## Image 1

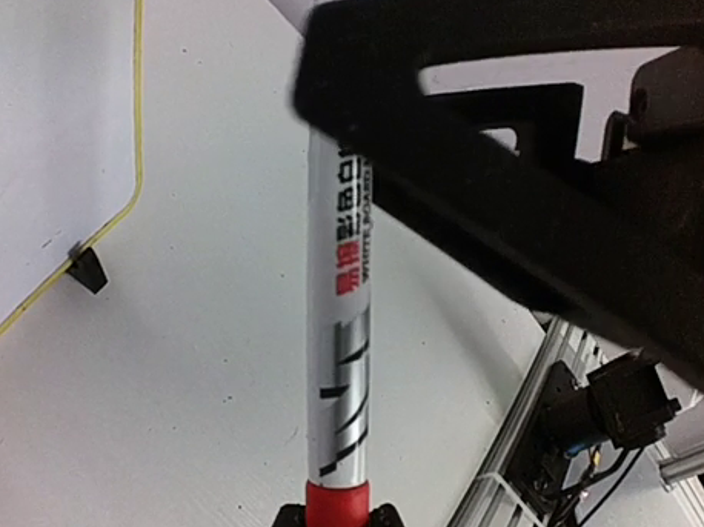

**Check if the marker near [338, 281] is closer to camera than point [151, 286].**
yes

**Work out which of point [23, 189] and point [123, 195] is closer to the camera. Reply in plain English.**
Pretty sure it's point [23, 189].

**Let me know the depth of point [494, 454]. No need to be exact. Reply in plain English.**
Somewhere near 19 inches.

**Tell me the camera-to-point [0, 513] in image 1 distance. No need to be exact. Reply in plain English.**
8 inches.

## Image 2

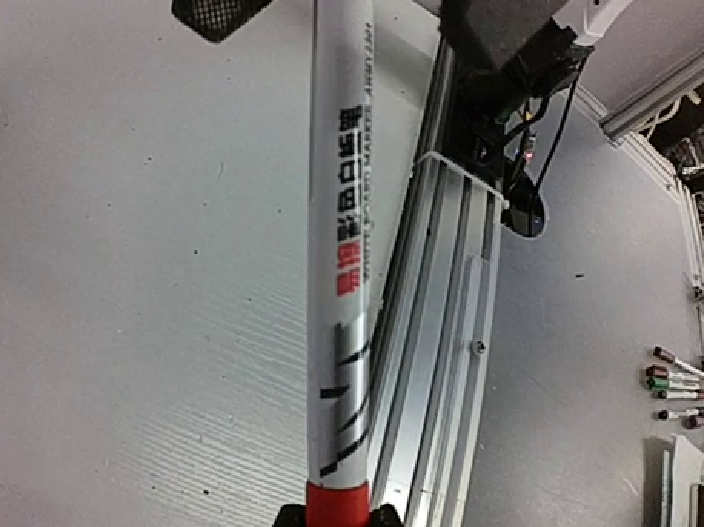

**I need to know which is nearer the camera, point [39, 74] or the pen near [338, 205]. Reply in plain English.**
The pen near [338, 205] is closer.

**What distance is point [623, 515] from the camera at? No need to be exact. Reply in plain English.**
Looks like 17 inches.

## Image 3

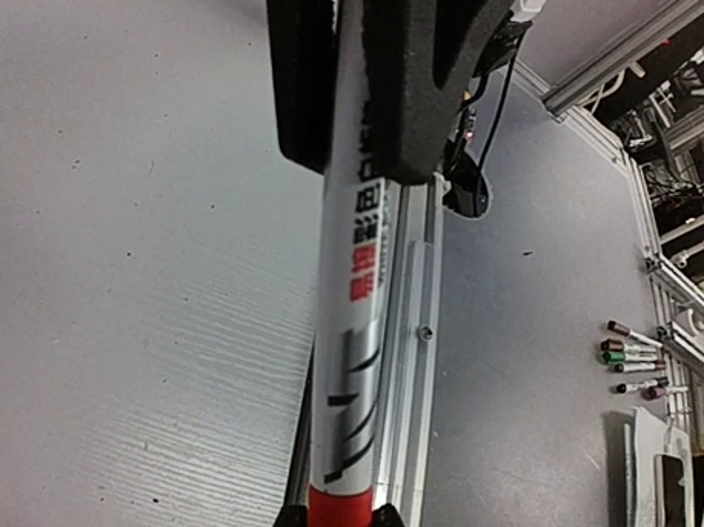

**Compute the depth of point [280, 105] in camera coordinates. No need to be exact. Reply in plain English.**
It's roughly 3 inches from the lens.

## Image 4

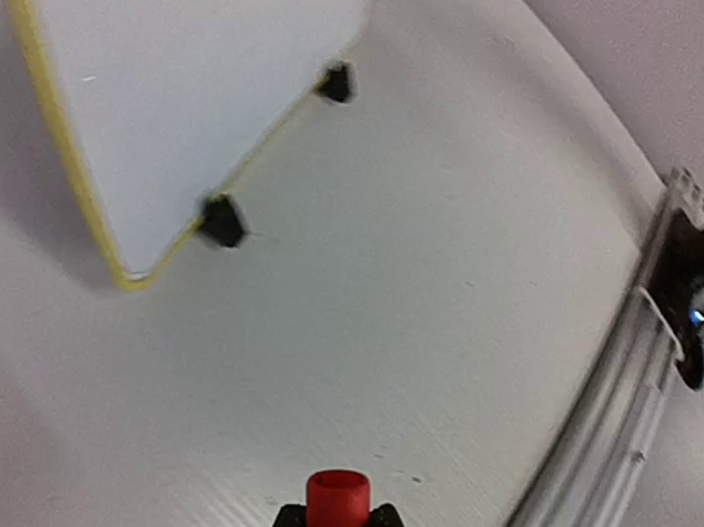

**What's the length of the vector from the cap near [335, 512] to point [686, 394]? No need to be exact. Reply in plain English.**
Best guess: 22 inches.

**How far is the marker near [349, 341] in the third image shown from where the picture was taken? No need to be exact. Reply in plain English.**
I'd estimate 3 inches.

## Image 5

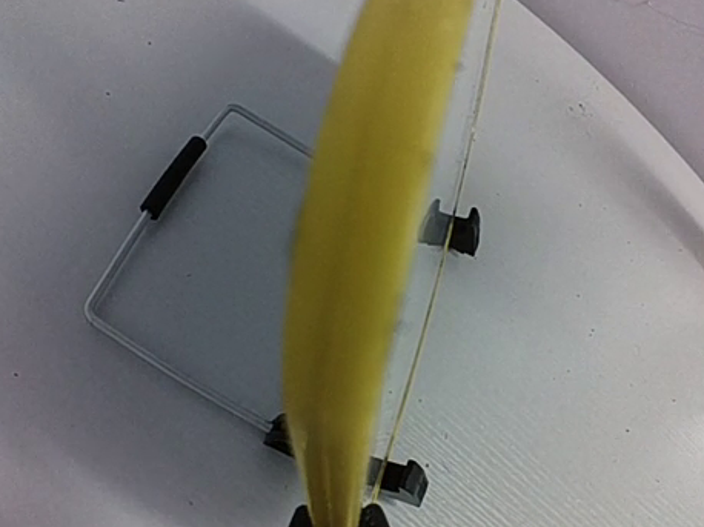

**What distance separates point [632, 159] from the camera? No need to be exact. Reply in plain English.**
20 inches or so.

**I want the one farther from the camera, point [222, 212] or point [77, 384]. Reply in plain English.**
The more distant is point [222, 212].

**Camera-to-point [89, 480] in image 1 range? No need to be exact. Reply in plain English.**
Approximately 10 inches.

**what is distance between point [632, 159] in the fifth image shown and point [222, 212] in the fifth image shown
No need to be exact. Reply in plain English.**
It comes to 18 inches.

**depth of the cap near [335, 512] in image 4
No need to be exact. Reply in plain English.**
Its depth is about 3 inches.

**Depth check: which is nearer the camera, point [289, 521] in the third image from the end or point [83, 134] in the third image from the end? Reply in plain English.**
Point [289, 521] in the third image from the end is the nearer one.

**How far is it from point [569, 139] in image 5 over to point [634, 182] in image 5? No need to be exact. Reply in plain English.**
It comes to 4 inches.

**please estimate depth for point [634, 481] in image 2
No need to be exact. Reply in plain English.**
18 inches or so.

